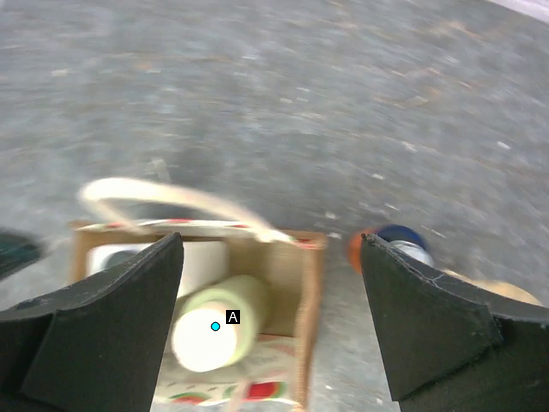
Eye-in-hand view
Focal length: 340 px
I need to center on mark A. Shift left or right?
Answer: left
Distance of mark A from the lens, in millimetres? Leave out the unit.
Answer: 258
